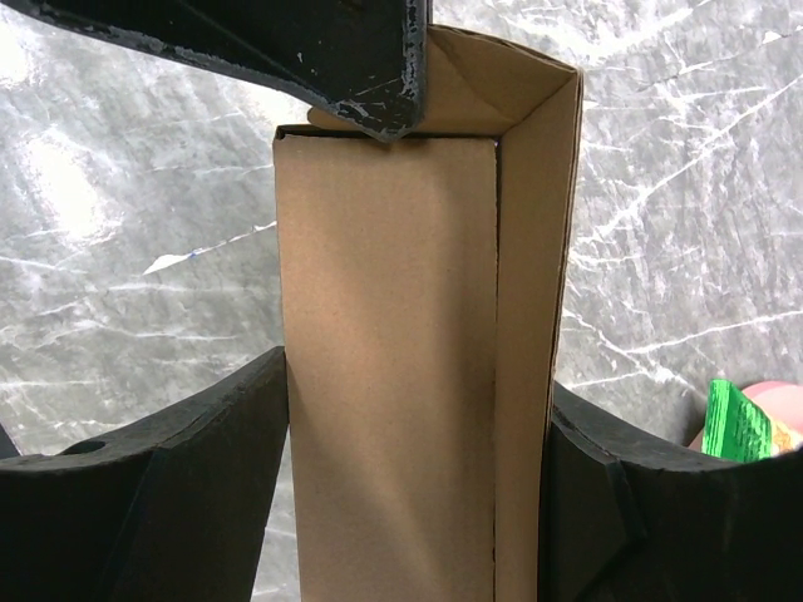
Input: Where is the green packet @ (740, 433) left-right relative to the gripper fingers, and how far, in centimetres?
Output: 25.5 cm right
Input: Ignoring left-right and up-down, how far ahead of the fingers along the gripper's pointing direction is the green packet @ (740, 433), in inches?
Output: 3.1 in
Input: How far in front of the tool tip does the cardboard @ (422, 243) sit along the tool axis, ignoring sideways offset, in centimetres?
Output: 1.6 cm
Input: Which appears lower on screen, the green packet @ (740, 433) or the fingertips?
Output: the green packet @ (740, 433)
